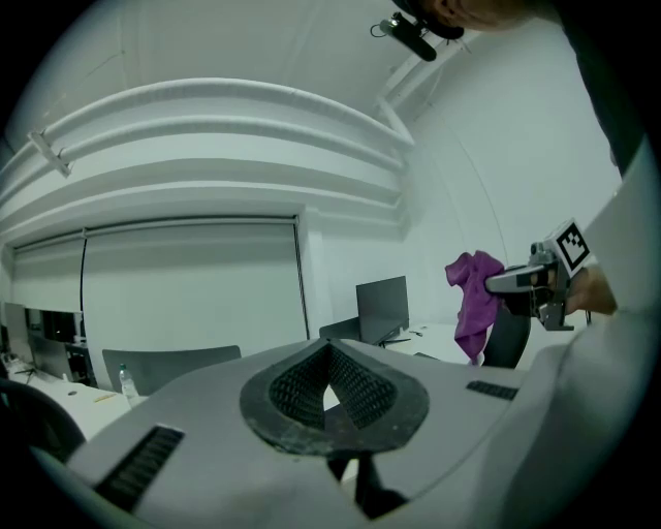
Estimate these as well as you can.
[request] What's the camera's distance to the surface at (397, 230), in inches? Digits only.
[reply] 57.9
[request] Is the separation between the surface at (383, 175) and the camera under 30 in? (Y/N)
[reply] N
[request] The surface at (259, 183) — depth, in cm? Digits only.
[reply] 91.3
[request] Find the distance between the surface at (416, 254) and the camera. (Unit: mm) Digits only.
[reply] 1386
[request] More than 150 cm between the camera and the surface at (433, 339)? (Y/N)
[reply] N
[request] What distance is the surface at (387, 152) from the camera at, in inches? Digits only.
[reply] 57.3
